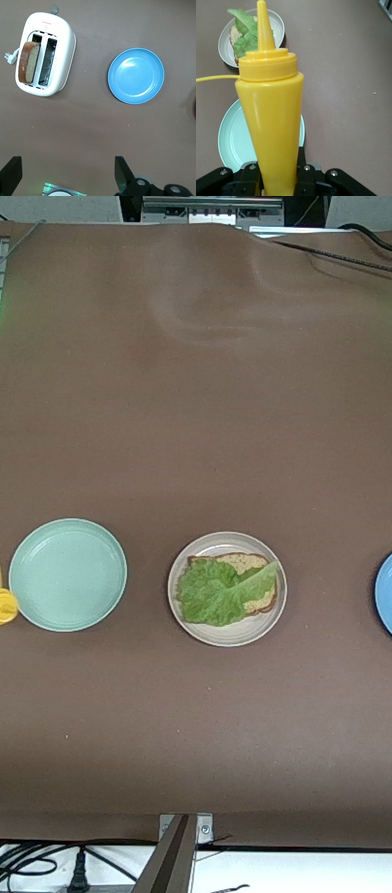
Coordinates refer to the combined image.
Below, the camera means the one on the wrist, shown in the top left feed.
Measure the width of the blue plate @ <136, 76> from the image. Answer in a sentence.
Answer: The breadth of the blue plate @ <136, 76> is about 7.8 in.
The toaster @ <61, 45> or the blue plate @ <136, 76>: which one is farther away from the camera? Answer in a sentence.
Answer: Checking the toaster @ <61, 45> against the blue plate @ <136, 76>, the farther from the camera turns out to be the blue plate.
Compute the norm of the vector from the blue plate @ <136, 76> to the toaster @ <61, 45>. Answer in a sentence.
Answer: The real-world distance between the blue plate @ <136, 76> and the toaster @ <61, 45> is approximately 11.9 in.
